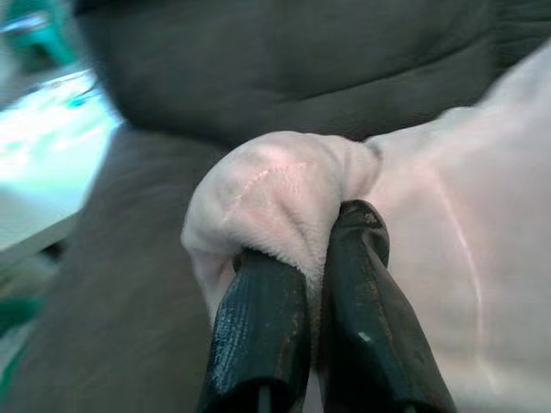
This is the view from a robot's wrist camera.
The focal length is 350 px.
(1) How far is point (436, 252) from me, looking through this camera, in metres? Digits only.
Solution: 0.10
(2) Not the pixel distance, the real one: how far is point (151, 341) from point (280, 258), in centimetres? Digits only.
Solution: 31
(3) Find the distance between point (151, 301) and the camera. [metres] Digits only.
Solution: 0.36
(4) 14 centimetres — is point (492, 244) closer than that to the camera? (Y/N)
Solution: Y.
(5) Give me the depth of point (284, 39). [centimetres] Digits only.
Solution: 53
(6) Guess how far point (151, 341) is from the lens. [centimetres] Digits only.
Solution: 33
